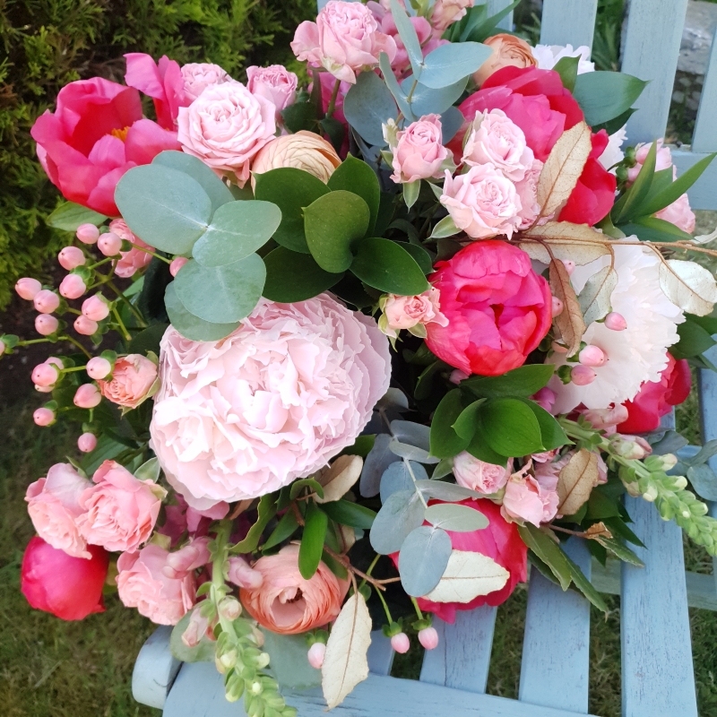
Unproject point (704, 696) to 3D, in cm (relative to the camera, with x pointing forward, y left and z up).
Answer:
(138, -75, -73)

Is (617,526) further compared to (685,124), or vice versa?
(685,124)

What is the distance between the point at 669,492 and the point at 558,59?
503 millimetres

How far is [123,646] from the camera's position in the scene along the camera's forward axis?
1.47m

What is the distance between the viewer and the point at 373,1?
0.68 metres

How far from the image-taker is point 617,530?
2.38 ft

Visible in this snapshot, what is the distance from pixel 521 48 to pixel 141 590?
65 centimetres

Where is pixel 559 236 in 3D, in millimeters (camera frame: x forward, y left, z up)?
(539, -169, 103)

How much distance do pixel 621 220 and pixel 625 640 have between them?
19.1 inches

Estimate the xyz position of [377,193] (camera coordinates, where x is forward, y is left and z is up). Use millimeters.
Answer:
(518, -16, 133)

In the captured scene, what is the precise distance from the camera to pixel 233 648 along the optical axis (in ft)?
1.55

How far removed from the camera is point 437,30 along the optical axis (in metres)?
0.66

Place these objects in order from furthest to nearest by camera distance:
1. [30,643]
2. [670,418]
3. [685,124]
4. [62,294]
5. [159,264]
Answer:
[685,124]
[30,643]
[670,418]
[159,264]
[62,294]

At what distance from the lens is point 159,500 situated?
0.54 metres

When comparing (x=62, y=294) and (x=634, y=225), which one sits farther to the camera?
(x=634, y=225)

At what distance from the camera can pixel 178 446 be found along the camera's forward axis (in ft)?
1.64

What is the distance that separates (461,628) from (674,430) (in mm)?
370

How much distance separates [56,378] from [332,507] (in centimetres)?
28

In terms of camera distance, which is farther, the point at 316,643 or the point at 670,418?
the point at 670,418

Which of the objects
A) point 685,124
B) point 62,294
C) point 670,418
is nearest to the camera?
point 62,294

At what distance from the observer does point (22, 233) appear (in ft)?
4.46

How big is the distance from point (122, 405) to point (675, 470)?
0.68 m

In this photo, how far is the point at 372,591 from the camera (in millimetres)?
744
